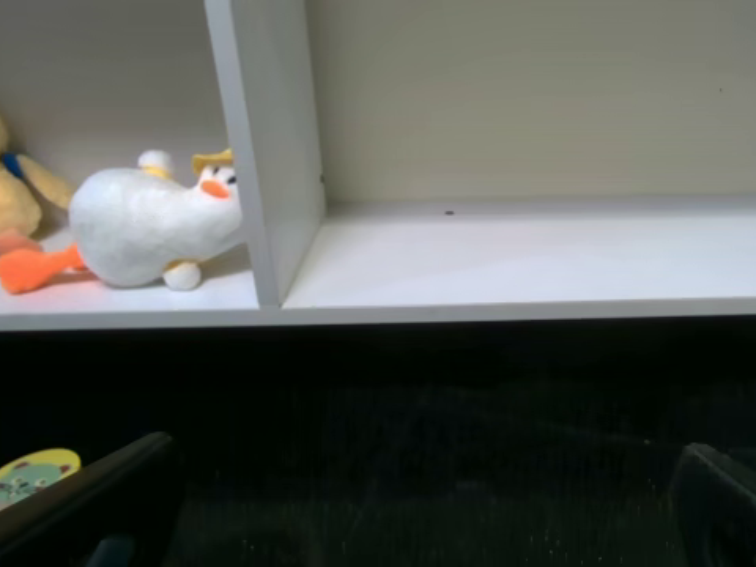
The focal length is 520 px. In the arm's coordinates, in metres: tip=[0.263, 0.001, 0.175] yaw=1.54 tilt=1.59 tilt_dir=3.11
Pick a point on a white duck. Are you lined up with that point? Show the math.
White duck: at (163, 229)
Spot straight below the gripper: below the image
Offset right in the image ≈ -0.171 m
Offset up in the image ≈ 0.225 m
Image right, in the arm's axes = (cos(yaw), sin(yaw)) = (cos(1.54), sin(1.54)) = (0.031, 1.000)
Image up, in the arm's axes = (-sin(yaw), cos(yaw)) = (-1.000, 0.031)
Move = offset right × image right + offset up × image up = -0.171 × (0.031, 1.000) + 0.225 × (-1.000, 0.031) = (-0.230, -0.164) m
New position = tip + move = (0.263, 0.001) + (-0.230, -0.164) = (0.033, -0.163) m
Distance to move = √((-0.230)² + (-0.164)²) = 0.282 m
Lined up (within 0.02 m)? 0.282 ≥ 0.02, so no
